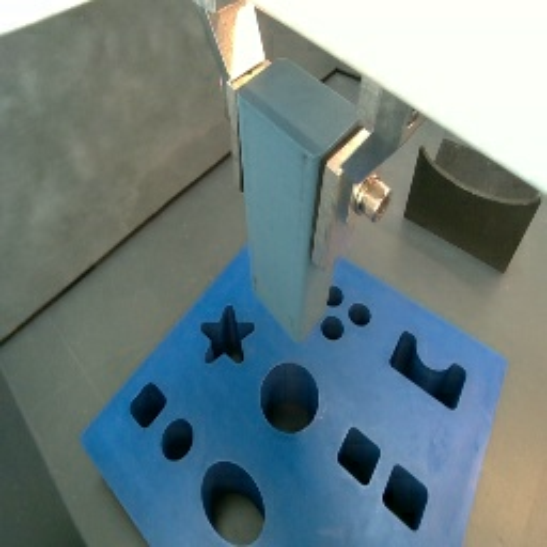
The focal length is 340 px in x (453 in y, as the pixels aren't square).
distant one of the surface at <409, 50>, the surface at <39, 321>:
The surface at <39, 321>
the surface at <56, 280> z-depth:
37.1 cm
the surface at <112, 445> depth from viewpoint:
23.3 cm
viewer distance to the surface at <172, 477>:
22.0 cm
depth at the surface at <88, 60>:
40.7 cm
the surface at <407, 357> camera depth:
28.3 cm
